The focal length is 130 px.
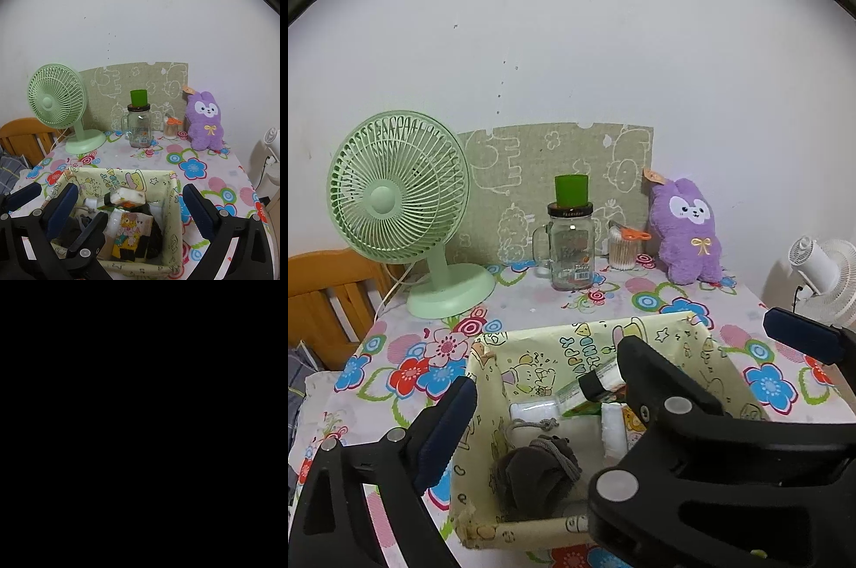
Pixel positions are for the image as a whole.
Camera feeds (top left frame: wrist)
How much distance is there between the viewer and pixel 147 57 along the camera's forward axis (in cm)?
42.4

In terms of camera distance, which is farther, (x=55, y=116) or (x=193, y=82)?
(x=193, y=82)

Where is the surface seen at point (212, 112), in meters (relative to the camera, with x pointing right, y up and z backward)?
(0.247, 0.095, -0.397)

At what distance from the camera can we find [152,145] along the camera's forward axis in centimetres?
45.6

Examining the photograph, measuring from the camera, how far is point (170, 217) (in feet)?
0.48

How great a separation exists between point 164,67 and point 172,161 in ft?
1.10

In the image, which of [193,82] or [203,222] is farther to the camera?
[193,82]

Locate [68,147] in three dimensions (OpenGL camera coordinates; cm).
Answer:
(-27.1, -2.7, -45.2)

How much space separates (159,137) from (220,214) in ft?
1.48

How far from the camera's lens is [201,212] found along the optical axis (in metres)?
0.07

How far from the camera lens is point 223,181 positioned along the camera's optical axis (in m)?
0.28

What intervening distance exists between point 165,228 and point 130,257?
6.9cm

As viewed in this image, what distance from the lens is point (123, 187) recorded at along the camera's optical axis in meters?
0.22

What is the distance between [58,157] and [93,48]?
1.472ft

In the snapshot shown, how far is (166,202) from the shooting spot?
190 mm

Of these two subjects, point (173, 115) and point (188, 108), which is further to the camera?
point (173, 115)

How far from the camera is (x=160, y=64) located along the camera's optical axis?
43.4 centimetres

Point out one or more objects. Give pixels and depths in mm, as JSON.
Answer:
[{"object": "basket", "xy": [171, 226], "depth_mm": 135}]
